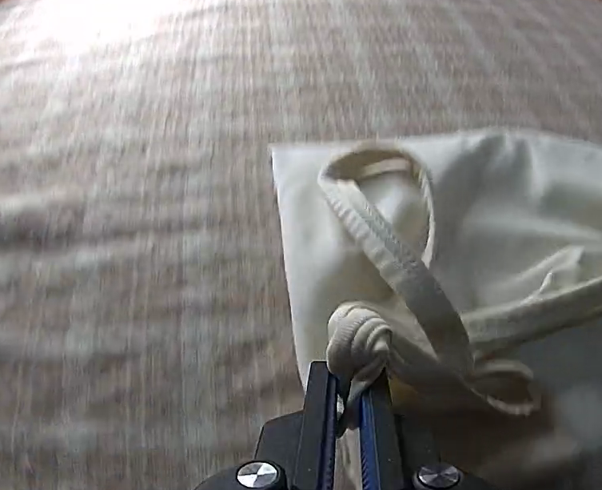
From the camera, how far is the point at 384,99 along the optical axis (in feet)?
0.91

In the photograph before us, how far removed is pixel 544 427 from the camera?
157 mm

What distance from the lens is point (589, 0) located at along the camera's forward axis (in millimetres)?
459

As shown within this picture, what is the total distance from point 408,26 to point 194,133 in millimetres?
193

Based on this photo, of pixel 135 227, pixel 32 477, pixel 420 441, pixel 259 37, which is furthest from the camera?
pixel 259 37

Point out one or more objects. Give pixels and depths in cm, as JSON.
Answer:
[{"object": "woven beige mat", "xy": [62, 229], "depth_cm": 21.2}]

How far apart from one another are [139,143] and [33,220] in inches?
2.71

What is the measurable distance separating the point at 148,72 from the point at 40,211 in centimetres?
12.0

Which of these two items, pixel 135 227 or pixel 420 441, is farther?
pixel 135 227

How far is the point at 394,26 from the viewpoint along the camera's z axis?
1.110 ft

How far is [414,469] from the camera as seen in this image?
8.2cm

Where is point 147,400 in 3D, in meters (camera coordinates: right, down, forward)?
(-0.056, 0.056, 0.166)

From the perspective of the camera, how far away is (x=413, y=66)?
0.30m

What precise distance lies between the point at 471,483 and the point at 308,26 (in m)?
0.32

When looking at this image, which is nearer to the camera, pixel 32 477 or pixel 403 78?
pixel 32 477

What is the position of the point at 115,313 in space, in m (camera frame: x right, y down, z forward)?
(-0.075, 0.027, 0.187)

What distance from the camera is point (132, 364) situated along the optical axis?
174mm

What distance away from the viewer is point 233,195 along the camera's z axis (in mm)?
226
